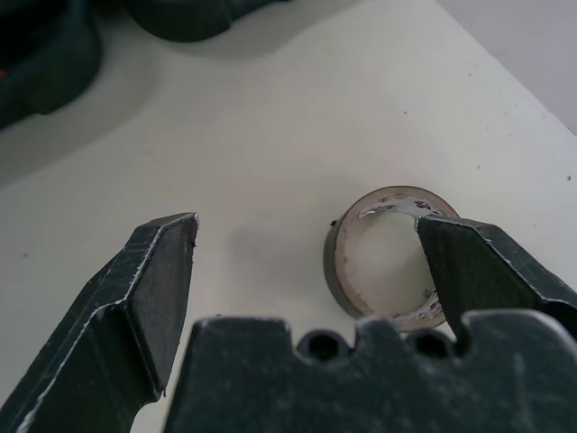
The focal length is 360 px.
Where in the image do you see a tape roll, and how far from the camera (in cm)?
(383, 256), 13.8 cm

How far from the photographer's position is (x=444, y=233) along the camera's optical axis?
91mm

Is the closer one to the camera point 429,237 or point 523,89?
point 429,237

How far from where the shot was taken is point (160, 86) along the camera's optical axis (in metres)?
0.148

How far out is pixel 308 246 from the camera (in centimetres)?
13.7

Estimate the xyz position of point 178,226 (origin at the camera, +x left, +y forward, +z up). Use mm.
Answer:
(27, 87, -3)

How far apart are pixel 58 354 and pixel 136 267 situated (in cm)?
1.8

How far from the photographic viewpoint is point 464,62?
176mm

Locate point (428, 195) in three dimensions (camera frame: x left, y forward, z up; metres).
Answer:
(-0.054, 0.134, 0.007)

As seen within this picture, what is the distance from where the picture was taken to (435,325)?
0.123 m

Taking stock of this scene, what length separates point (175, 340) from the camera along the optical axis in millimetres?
79

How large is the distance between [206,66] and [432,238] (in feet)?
0.383

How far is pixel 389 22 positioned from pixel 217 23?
3.40 inches

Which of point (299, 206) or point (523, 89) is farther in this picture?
point (523, 89)

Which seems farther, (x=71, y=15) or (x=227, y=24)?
(x=227, y=24)

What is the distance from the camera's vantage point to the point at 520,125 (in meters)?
0.170

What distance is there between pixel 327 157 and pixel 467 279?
0.271 feet

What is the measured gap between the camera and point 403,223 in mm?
143
